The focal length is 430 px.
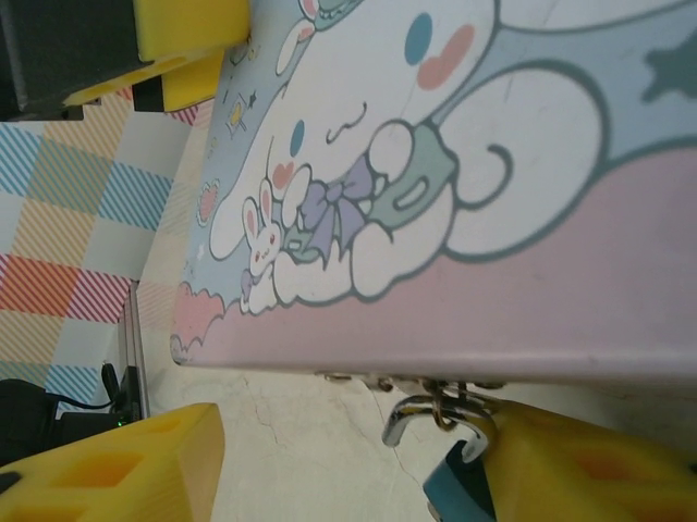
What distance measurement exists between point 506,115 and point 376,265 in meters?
0.024

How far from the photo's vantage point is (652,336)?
0.030m

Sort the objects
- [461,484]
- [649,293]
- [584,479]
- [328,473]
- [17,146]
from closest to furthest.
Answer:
[649,293] < [584,479] < [461,484] < [328,473] < [17,146]

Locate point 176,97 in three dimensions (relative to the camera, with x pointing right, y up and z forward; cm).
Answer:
(-8.9, 8.8, 22.6)

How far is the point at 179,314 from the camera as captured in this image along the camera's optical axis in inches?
4.86

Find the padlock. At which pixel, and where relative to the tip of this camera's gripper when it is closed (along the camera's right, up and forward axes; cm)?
(455, 498), offset (2.2, -1.4, -0.5)

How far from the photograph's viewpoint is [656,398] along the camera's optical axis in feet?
0.294

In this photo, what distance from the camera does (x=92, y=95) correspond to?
0.417 feet

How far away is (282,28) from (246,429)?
20.5 cm

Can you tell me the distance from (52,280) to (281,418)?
583 mm

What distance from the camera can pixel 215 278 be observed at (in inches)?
4.19

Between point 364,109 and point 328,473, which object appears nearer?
point 364,109

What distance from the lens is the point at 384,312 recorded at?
0.053 metres

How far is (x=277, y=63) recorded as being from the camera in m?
0.105

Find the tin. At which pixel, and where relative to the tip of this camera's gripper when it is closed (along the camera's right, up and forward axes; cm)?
[469, 219], offset (1.2, 4.0, -4.8)

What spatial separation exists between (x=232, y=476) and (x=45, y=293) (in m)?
0.555

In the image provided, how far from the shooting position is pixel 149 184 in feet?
2.109

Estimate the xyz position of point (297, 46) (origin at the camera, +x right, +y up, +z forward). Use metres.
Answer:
(-0.010, 0.049, 0.096)

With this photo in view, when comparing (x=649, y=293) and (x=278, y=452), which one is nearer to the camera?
(x=649, y=293)
